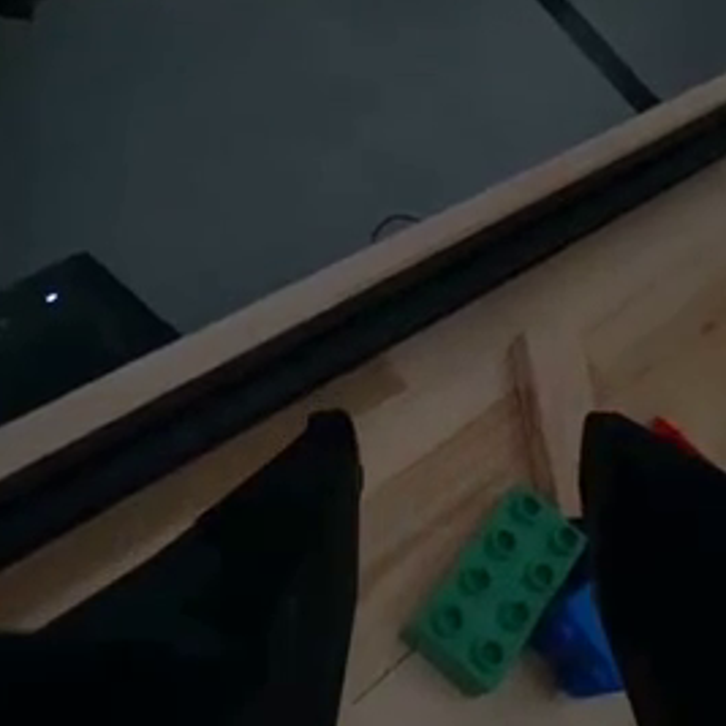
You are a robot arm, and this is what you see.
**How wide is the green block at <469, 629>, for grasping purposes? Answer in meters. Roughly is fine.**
approx. 0.03 m

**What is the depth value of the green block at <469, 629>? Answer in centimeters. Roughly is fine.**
approx. 28 cm

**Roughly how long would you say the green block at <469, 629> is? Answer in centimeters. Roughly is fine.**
approx. 7 cm

